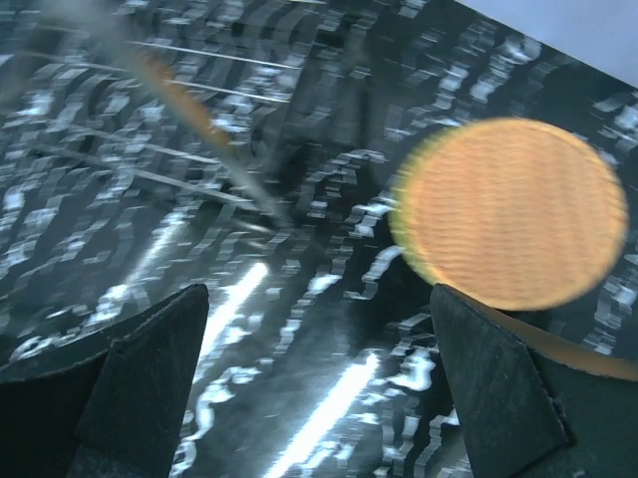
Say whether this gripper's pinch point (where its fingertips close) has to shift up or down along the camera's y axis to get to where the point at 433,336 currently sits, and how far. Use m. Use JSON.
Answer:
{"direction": "down", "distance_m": 0.069}

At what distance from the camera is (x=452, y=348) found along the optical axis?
0.12 metres

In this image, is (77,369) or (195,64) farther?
(195,64)

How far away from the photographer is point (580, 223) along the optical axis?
33.6 cm

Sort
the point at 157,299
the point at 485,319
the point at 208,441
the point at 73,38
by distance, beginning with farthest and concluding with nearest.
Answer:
the point at 73,38
the point at 157,299
the point at 208,441
the point at 485,319

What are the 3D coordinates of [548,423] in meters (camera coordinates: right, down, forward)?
(0.043, 0.034, 0.073)

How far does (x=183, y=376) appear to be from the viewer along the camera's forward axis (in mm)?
124

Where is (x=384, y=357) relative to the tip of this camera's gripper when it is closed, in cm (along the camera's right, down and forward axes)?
(6.1, 9.0, 22.7)

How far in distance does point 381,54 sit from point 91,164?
39.0 cm

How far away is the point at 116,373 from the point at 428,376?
329 millimetres

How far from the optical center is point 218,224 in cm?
44.5

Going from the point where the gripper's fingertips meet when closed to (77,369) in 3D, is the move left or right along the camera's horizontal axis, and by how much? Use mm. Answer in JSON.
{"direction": "left", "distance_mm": 44}

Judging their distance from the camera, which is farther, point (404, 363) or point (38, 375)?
point (404, 363)

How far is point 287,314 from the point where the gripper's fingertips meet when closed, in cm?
26.4

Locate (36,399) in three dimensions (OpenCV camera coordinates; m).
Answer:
(-0.045, 0.025, 0.061)

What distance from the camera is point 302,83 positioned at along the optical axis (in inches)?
18.23

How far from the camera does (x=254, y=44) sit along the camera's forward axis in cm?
49.0

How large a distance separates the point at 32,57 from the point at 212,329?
502mm

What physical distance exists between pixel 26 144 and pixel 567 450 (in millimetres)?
672

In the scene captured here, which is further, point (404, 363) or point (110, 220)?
point (110, 220)

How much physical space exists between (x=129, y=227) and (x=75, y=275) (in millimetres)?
89

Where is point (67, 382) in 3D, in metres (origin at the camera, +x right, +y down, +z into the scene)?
(-0.045, 0.025, 0.068)

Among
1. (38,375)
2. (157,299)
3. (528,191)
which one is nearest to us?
(38,375)

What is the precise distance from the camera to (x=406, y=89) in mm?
434

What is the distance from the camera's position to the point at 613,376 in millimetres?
60

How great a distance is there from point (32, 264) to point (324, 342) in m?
0.39

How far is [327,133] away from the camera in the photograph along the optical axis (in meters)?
0.44
